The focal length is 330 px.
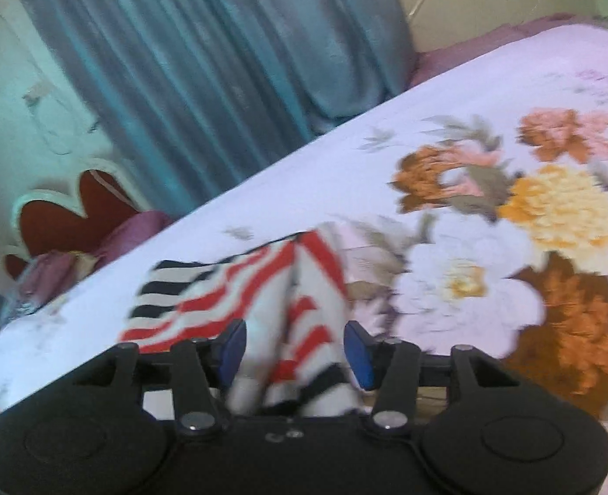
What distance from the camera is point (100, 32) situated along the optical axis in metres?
1.060

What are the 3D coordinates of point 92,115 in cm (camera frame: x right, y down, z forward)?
(-106.1, -66.9, 130.1)

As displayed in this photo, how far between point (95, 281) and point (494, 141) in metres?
0.744

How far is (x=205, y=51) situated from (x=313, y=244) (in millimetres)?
1331

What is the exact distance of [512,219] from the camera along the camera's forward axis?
240 millimetres

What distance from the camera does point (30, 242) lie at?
161.7 centimetres

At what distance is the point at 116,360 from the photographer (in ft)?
0.248

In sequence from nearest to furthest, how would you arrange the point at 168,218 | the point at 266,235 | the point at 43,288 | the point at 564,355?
the point at 564,355 < the point at 266,235 < the point at 43,288 < the point at 168,218

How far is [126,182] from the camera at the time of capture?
155.1 centimetres

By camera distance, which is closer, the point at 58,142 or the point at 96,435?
the point at 96,435

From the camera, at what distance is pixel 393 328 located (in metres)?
0.236

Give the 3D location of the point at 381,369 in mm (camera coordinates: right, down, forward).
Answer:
(24, 37, 93)

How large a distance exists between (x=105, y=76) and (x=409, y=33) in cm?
144.3

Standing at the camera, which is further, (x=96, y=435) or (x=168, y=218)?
(x=168, y=218)

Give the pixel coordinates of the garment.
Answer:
[259,303]

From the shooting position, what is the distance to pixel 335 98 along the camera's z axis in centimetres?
134.2

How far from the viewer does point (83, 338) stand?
44.8 centimetres

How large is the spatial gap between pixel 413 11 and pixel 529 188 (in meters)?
1.483
